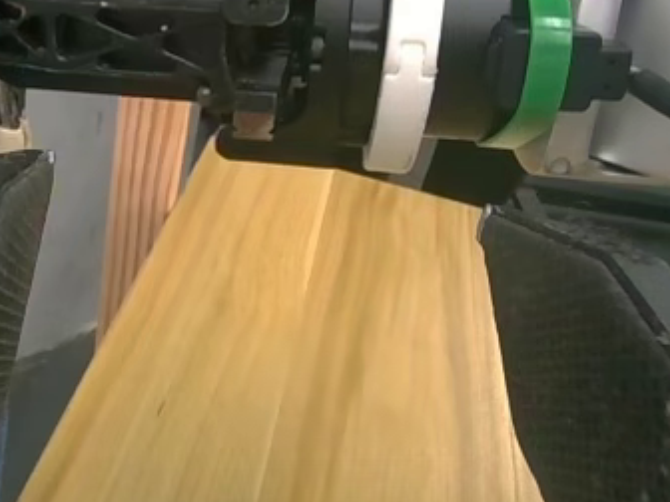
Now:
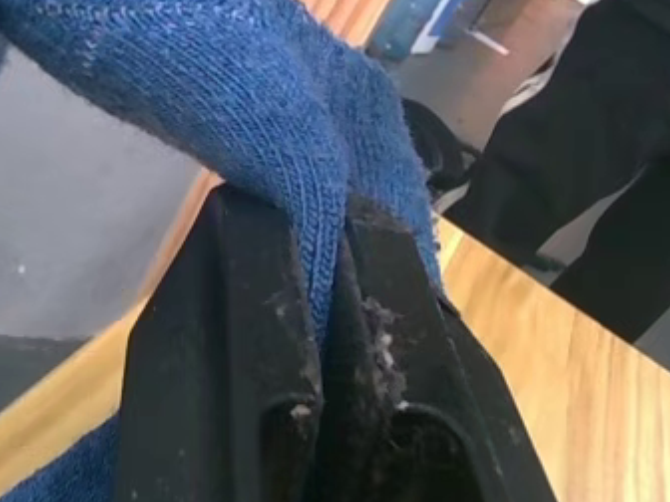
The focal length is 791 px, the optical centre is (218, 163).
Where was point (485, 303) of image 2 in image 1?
[364, 222]
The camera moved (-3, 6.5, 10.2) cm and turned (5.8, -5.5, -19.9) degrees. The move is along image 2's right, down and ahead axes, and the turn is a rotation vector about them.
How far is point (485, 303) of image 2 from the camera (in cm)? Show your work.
Same point in image 1: (364, 222)
Lens distortion: small
Without the rotation = (364, 222) rotated by (-5.8, 5.5, 19.9) degrees = (401, 366)
Disparity in x = 401 - 485 = -84 px
Pixels from centre = 401 - 218 = 183 px
Depth = (focal length × move right - pixels from centre × move ahead) / disparity = (791 × (-3) - 183 × 10.2) / (-84) = (-2373 - 1866.6) / (-84) = -4239.6 / (-84) = 50.5 cm
